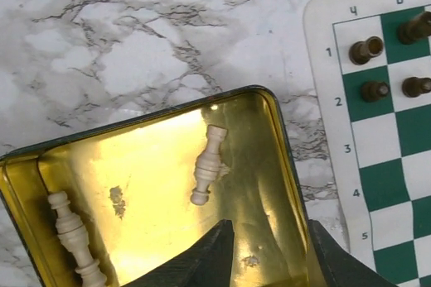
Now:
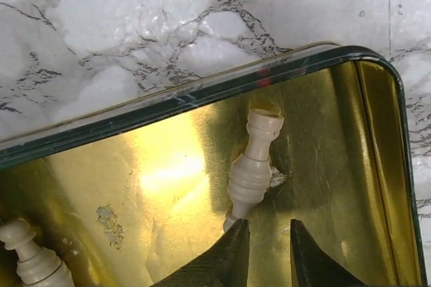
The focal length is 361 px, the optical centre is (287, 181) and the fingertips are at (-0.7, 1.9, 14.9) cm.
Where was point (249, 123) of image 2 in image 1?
[207, 132]
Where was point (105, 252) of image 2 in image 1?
[112, 220]
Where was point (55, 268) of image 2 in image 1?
[79, 225]
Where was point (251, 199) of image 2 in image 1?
[210, 177]
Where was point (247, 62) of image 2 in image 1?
[204, 96]
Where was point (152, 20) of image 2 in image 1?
[154, 78]
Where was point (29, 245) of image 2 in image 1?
[65, 208]
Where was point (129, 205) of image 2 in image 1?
[131, 186]
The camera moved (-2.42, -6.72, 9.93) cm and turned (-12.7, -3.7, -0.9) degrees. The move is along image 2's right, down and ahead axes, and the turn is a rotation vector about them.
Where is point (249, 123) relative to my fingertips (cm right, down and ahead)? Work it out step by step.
Same point in image 1: (207, 132)
Lens distortion: small
Corrected for the turn = (207, 132) rotated by (12.7, 3.7, 0.9) degrees = (229, 47)
Shift in y = 47 - 123 = -76 px
Pixels from centre = 47 - 181 = -134 px
Depth = (focal length × move down - pixels from centre × move ahead) / shift = (361 × (-6.72) - (-134) × 9.93) / (-76) = (-2425.92 - (-1330.62)) / (-76) = -1095.3 / (-76) = 14.4 cm
Right of the camera = (x - centre x) × depth / focal length = (249 - 287) × 14.4 / 361 = -1.5 cm
Down from the camera = (y - centre y) × depth / focal length = (123 - 181) × 14.4 / 361 = -2.3 cm
Offset = (right, down, depth) - fingertips = (-1.5, -2.3, 14.4) - (-0.7, 1.9, 14.9) = (-0.8, -4.2, -0.5) cm
Between the fingers? no
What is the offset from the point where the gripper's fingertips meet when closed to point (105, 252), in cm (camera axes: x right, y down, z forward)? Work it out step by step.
Same point in image 1: (112, 220)
Lens distortion: small
Corrected for the turn = (112, 220) rotated by (12.7, 3.7, 0.9) degrees = (140, 137)
Shift in y = 137 - 252 = -115 px
Pixels from centre = 137 - 181 = -44 px
Depth = (focal length × move down - pixels from centre × move ahead) / shift = (361 × (-6.72) - (-44) × 9.93) / (-115) = (-2425.92 - (-436.92)) / (-115) = -1989 / (-115) = 17.3 cm
Right of the camera = (x - centre x) × depth / focal length = (105 - 287) × 17.3 / 361 = -8.7 cm
Down from the camera = (y - centre y) × depth / focal length = (252 - 181) × 17.3 / 361 = 3.4 cm
Offset = (right, down, depth) - fingertips = (-8.7, 3.4, 17.3) - (-0.7, 1.9, 14.9) = (-8.0, 1.5, 2.4) cm
Between the fingers? no
